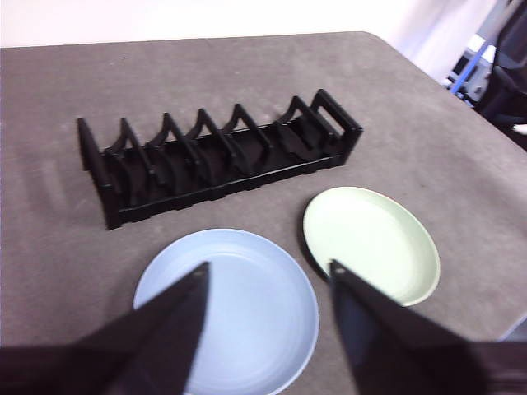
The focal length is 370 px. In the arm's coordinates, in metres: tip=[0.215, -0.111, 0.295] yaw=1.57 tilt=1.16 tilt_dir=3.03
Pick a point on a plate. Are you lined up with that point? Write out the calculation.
Plate: at (356, 226)
Going straight down, the gripper lands: below the image
Error right in the image ~ 0.202 m
Error up in the image ~ 0.290 m
Image right, in the arm's axes = (cos(yaw), sin(yaw)) = (cos(1.57), sin(1.57)) = (0.001, 1.000)
Image up, in the arm's axes = (-sin(yaw), cos(yaw)) = (-1.000, 0.001)
Move = error right * image right + error up * image up = 0.202 * (0.001, 1.000) + 0.290 * (-1.000, 0.001) = (-0.290, 0.202) m
Target = tip + move = (0.215, -0.111) + (-0.290, 0.202) = (-0.075, 0.091) m
Length of the move = sqrt((-0.290)**2 + 0.202**2) = 0.353 m
Lined up (within 0.02 m)? 0.353 >= 0.02, so no
